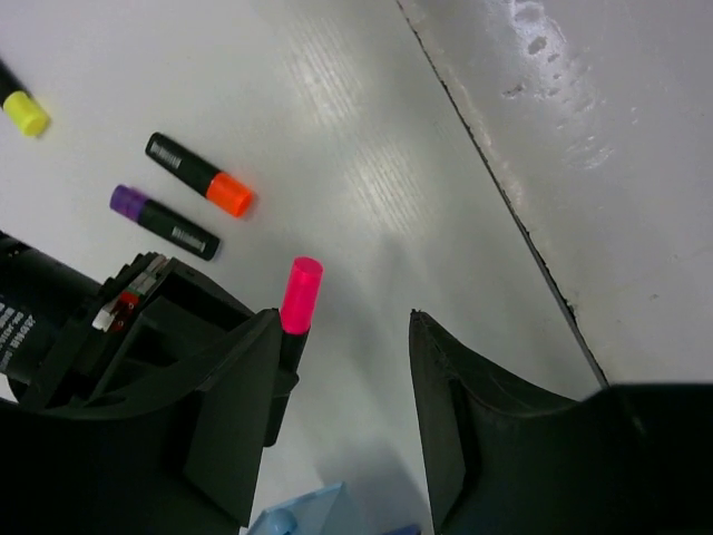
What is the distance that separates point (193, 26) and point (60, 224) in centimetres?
23.1

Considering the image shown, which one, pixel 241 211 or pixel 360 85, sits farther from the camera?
pixel 241 211

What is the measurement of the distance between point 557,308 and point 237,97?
309 millimetres

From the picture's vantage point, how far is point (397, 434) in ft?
1.235

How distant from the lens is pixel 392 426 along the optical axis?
1.235 feet

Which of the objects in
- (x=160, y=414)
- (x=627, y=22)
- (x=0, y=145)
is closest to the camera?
(x=160, y=414)

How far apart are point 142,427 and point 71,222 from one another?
445 millimetres

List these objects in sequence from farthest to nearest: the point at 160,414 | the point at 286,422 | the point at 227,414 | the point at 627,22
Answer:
the point at 286,422, the point at 627,22, the point at 227,414, the point at 160,414

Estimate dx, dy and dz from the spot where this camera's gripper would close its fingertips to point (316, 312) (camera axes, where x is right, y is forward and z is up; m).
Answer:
(-0.031, 0.228, -0.020)

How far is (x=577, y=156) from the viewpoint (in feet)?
1.013

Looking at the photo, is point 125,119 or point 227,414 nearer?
point 227,414

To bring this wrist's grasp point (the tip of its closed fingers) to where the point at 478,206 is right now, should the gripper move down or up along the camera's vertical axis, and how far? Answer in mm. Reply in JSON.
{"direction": "up", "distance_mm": 65}

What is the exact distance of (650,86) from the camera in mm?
292

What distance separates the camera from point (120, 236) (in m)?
0.411

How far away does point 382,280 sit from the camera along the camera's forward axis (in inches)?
14.16

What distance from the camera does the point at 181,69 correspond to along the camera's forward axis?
373 millimetres

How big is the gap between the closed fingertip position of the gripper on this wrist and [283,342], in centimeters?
9.0

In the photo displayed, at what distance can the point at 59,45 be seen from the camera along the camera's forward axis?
397 millimetres

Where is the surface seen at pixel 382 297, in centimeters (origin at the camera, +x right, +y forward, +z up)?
(1.8, 36.2, -2.4)

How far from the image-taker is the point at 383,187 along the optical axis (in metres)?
0.348

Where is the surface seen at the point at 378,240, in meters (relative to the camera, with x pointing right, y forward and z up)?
(0.014, 0.356, 0.023)

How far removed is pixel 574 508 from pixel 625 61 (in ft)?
1.110

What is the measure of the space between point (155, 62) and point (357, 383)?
33.0 cm

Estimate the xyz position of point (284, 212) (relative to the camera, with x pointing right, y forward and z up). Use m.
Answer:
(-0.064, 0.370, 0.047)

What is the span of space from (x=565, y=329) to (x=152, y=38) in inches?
16.55

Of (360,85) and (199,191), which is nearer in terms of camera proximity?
(360,85)

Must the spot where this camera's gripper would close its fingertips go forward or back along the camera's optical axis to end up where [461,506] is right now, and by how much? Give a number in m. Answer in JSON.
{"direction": "back", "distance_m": 0.071}
